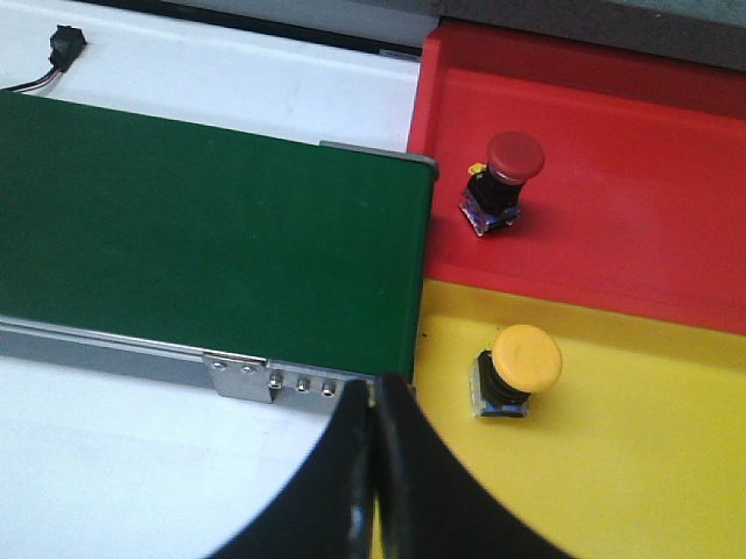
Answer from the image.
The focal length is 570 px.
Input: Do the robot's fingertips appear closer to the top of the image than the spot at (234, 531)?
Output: Yes.
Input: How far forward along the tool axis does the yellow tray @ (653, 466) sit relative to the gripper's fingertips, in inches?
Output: Around 7.6 in.
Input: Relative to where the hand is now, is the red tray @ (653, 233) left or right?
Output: Right.
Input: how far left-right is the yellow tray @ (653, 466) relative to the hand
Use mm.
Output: Right 170 mm.
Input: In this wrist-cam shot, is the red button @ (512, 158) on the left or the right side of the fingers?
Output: Right.
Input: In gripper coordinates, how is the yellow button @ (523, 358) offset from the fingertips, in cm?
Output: Right 7.9 cm, down 8.4 cm and forward 17.5 cm.
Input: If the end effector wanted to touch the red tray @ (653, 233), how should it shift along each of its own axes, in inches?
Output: Right 8.4 in, down 2.4 in and forward 12.9 in.
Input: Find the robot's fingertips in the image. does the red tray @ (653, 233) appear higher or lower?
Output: Higher.
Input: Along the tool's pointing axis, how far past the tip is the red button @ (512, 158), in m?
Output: Around 0.273 m.
